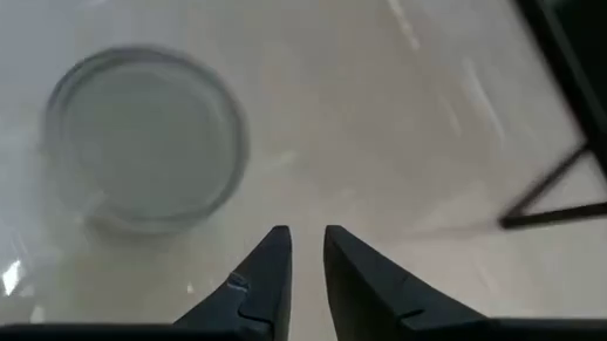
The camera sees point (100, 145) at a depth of 7 inches.
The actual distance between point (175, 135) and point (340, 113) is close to 5 inches.
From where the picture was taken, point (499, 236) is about 12 inches away.
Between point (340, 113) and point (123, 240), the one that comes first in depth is point (123, 240).
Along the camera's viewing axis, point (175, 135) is 8 inches out.
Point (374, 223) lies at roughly 10 inches from the camera.
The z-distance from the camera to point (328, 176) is 10 inches.
